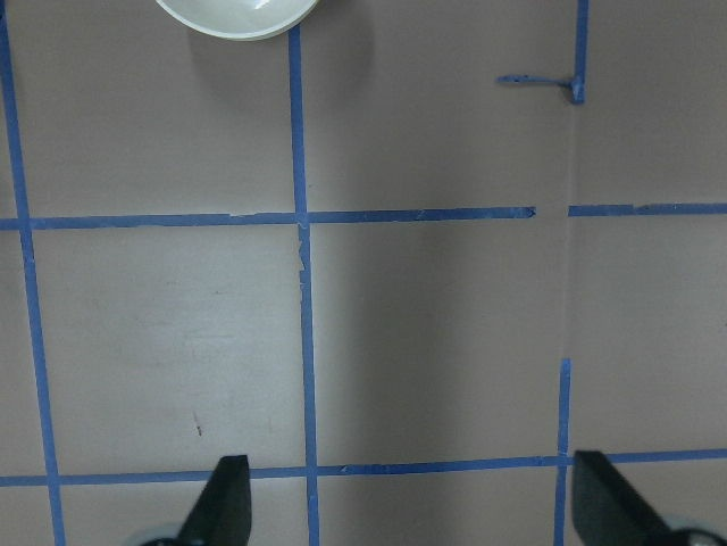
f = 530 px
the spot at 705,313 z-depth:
19.4 in.
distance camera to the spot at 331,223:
18.4 in.
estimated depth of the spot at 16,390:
18.9 in.
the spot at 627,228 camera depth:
18.8 in.
